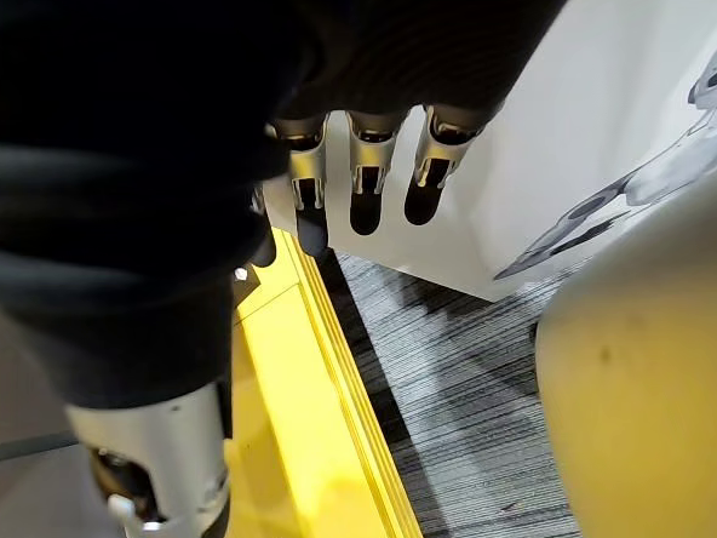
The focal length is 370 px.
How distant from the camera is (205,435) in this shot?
0.224 feet

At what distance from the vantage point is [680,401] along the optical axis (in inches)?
3.57

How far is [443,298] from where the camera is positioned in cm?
60.7

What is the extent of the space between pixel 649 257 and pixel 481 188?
14.1cm

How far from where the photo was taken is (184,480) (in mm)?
69

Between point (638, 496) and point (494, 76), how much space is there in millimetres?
113

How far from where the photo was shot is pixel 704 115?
243mm

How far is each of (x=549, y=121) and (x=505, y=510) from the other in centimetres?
56.2

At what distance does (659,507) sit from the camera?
0.092m

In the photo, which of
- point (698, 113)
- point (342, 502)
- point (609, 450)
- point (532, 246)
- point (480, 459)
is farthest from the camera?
point (480, 459)

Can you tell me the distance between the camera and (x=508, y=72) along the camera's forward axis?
0.073 metres

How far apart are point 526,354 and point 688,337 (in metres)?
0.490

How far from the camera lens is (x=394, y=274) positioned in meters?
0.655

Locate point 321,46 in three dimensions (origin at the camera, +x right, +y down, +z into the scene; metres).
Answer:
(-0.005, -0.032, 0.054)

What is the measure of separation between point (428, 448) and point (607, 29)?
23.43 inches

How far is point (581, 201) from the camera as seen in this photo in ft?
1.012

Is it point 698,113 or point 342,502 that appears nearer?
point 698,113

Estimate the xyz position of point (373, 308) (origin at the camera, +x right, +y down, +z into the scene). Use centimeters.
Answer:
(2.6, 7.3, 67.1)

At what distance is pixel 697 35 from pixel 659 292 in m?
0.154

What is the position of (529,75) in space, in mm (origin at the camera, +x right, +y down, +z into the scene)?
(73, -83, 167)

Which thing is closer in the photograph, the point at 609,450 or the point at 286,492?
the point at 609,450

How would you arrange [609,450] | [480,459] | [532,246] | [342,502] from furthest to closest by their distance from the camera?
1. [480,459]
2. [342,502]
3. [532,246]
4. [609,450]

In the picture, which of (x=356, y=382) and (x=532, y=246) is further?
(x=356, y=382)
